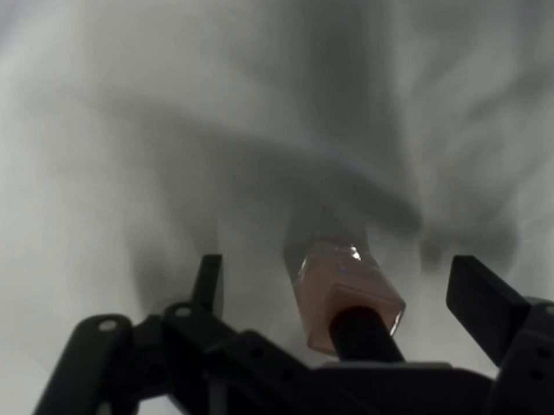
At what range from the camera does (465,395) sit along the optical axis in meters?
0.089

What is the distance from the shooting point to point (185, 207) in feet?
0.544

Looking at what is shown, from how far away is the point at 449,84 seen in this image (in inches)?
6.33

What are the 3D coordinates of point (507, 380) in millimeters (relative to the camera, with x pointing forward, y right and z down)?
(84, 44, 33)

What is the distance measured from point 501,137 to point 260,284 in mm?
111

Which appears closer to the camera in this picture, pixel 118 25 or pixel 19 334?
pixel 118 25

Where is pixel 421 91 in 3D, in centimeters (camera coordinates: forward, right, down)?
(16.1, 5.3, -4.3)

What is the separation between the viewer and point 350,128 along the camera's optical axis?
0.162m

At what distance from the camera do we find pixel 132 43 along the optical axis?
148 millimetres

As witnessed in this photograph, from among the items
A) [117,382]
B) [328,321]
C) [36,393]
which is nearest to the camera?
[117,382]

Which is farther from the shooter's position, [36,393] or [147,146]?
[36,393]

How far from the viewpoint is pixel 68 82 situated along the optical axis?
149 millimetres

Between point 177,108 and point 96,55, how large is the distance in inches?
1.29

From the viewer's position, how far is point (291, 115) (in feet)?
0.522

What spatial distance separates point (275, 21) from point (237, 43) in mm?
15

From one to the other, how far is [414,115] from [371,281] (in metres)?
0.066

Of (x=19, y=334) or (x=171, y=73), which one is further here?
(x=19, y=334)

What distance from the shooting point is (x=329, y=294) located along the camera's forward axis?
0.138 metres

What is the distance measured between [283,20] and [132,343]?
11.6 centimetres

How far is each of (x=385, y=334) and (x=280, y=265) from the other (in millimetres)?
59

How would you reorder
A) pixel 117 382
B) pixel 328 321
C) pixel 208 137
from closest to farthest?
pixel 117 382, pixel 328 321, pixel 208 137

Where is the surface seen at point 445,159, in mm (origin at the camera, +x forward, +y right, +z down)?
(169, 66, -19)

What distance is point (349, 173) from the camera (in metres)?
0.167
